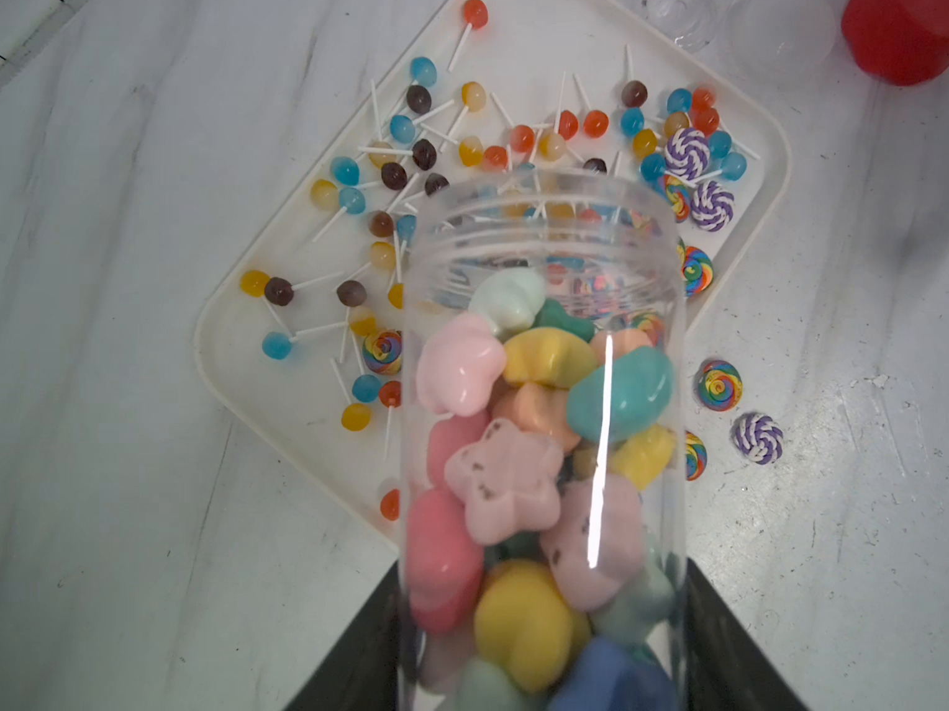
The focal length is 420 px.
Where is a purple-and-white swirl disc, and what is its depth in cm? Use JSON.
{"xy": [688, 154], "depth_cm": 24.2}
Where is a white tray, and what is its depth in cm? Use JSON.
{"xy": [556, 26], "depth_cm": 25.5}
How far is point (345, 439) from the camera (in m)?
0.228
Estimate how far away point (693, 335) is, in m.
0.241
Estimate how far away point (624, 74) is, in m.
0.253
